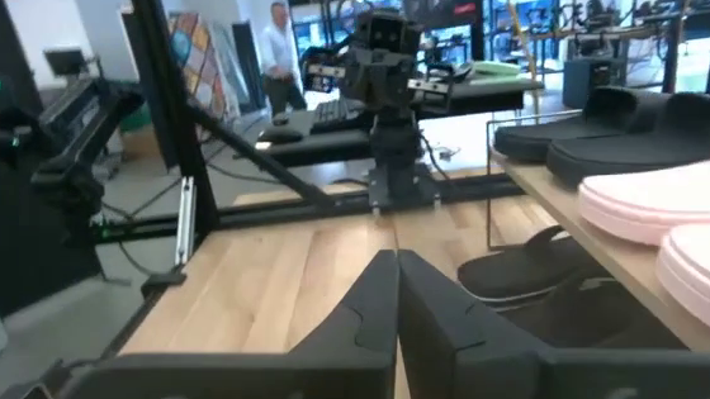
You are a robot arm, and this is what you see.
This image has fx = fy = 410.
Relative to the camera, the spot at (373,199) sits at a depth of 72.1 centimetres.
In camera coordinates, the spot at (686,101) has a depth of 36.0 centimetres.
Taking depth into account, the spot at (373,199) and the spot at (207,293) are 30.8 centimetres apart.
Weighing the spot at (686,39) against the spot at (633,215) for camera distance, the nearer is the spot at (633,215).
